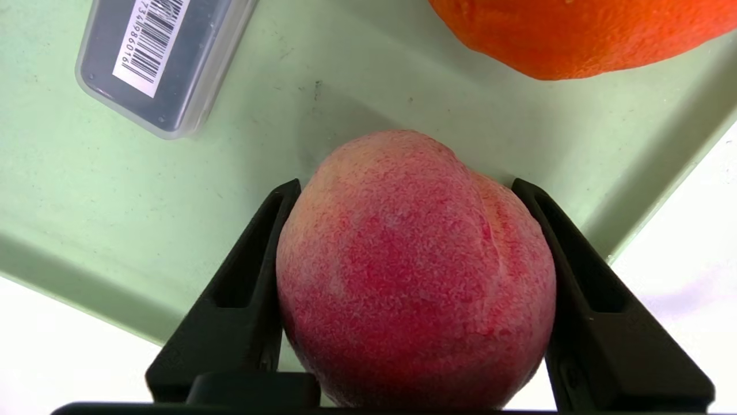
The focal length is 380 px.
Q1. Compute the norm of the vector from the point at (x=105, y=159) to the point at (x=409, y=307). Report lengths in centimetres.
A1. 12.4 cm.

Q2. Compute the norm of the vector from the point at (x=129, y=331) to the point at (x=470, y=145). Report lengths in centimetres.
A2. 14.4 cm.

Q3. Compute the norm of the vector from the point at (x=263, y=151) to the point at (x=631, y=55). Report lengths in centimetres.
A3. 10.4 cm.

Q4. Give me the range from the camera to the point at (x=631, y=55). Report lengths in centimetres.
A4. 7.5 cm.

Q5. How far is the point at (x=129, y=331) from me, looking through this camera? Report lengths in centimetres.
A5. 14.2 cm.

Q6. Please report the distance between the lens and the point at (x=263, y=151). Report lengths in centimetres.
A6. 12.7 cm.

